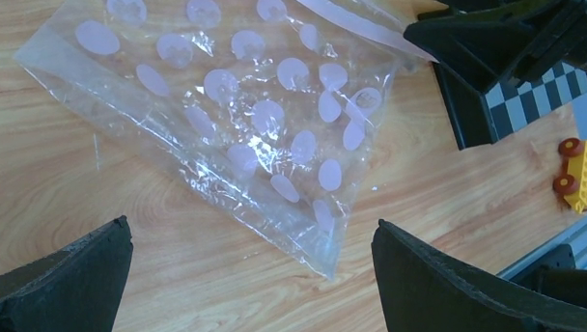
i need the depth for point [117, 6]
The camera is 10.5in from point [117, 6].

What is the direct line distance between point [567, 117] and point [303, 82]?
Approximately 20.6in.

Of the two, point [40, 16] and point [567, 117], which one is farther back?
Point [567, 117] sits farther back.

